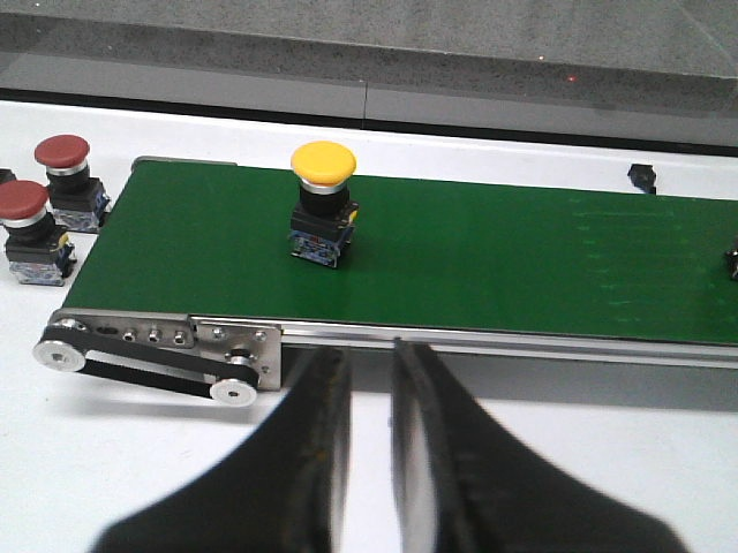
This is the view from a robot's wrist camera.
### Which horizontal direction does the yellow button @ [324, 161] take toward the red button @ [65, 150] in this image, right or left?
left

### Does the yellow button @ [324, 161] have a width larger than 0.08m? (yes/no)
No.

